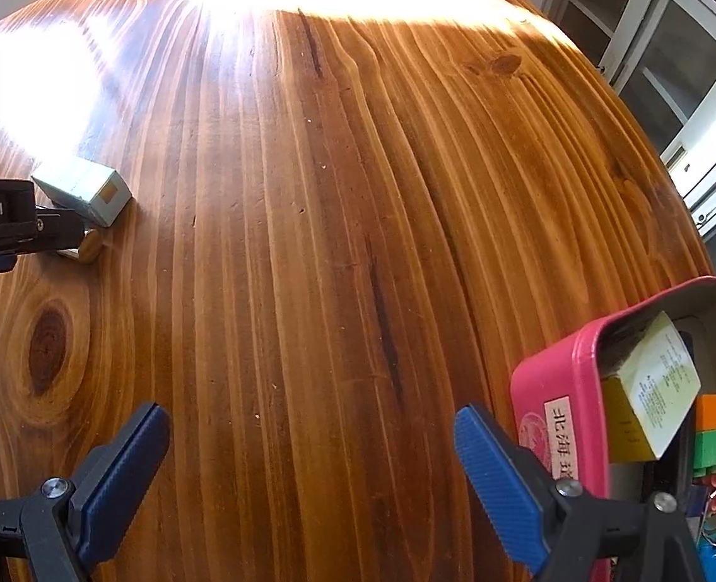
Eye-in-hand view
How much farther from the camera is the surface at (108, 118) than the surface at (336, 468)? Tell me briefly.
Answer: Estimated 68 mm.
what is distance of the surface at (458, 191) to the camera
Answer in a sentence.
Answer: I'd say 204 mm.
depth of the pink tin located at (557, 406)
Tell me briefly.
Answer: Depth: 123 mm.
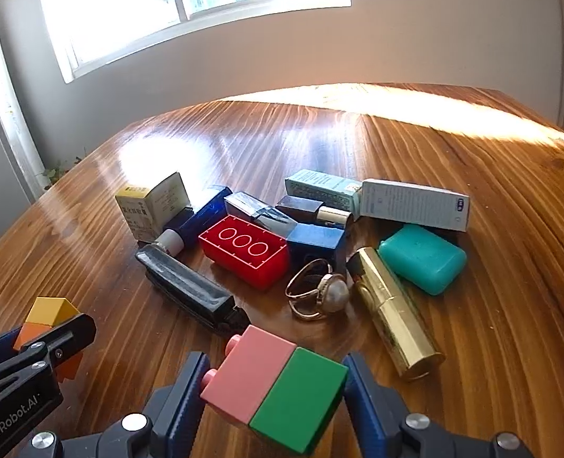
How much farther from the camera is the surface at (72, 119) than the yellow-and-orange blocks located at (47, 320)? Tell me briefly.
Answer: Estimated 1223 mm.
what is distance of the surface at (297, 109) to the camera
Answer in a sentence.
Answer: I'd say 546 mm.
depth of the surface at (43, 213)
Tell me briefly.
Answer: Depth: 419 mm.
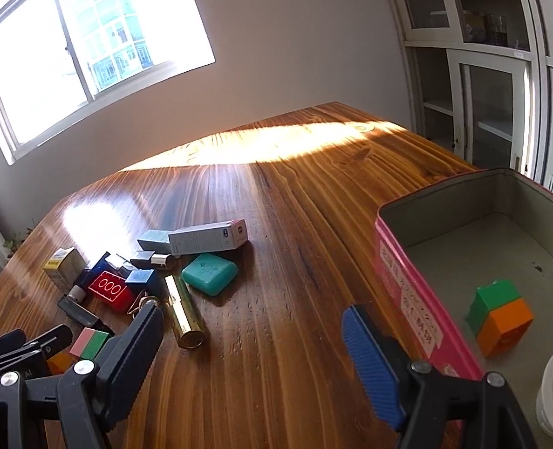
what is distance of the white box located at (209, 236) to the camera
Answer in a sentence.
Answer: I'd say 281 mm.
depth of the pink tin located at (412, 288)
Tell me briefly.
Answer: Depth: 160 mm.
